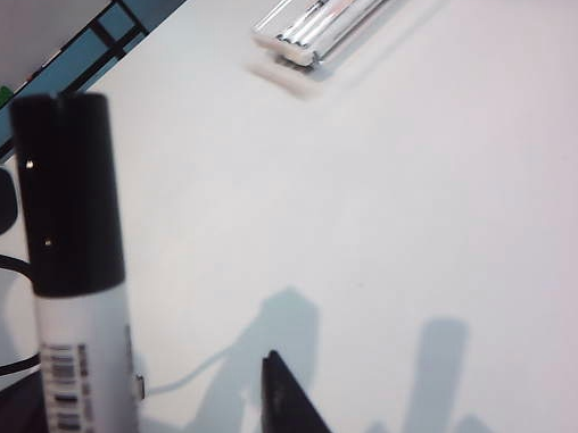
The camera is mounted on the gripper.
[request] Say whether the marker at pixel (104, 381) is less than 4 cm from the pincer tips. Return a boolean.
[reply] true
